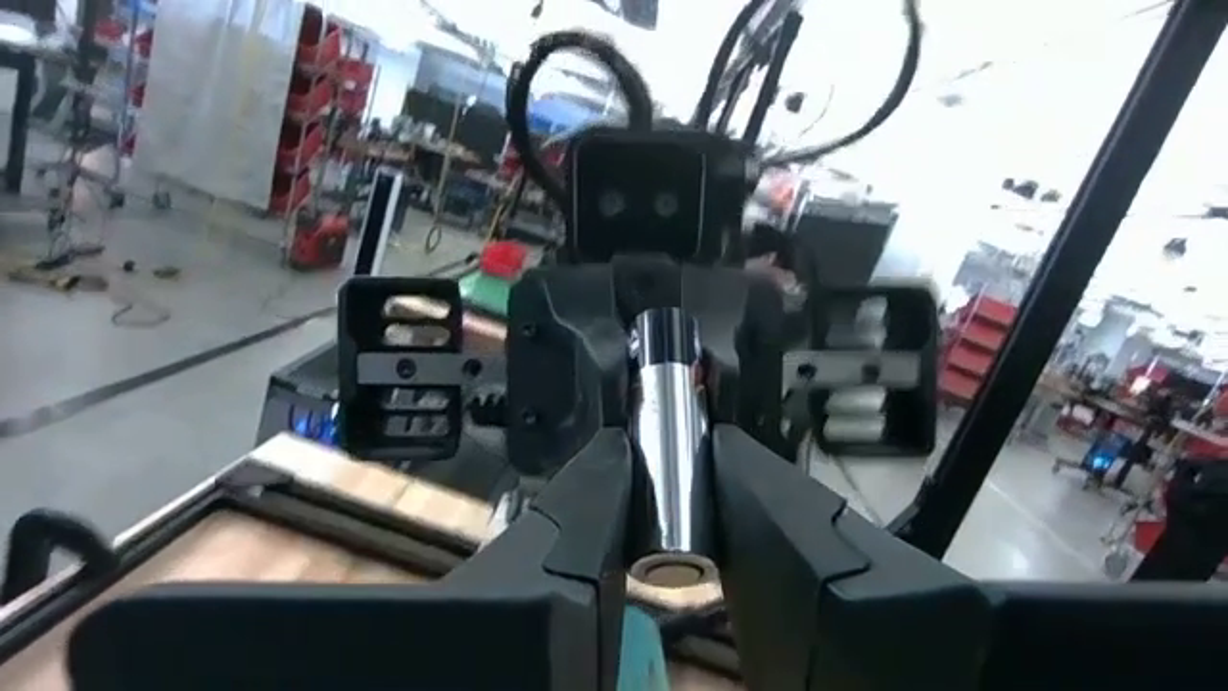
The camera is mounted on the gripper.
**Looking at the picture, what's the actual width of the smooth silvery cylindrical battery? Give it in m.**
About 0.012 meters

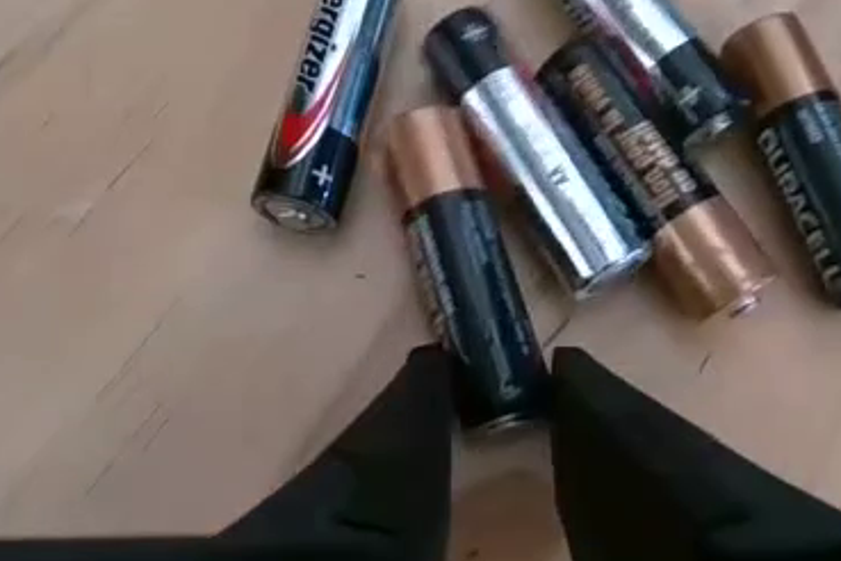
**Looking at the picture, what's the actual width of the dark battery at (x=472, y=297)? Give it in m.**
About 0.013 meters

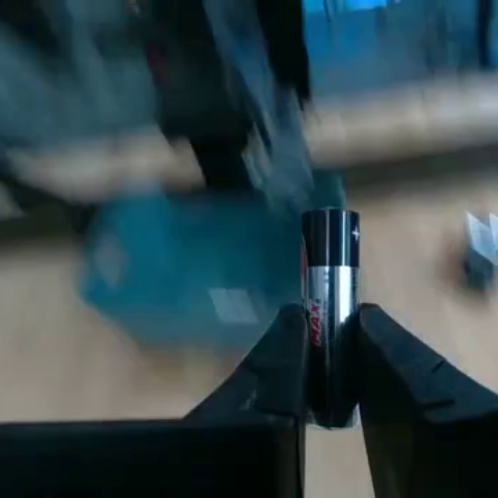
**Looking at the picture, what's the actual width of the silver-and-black battery at (x=329, y=223)? Give it in m.**
About 0.010 meters

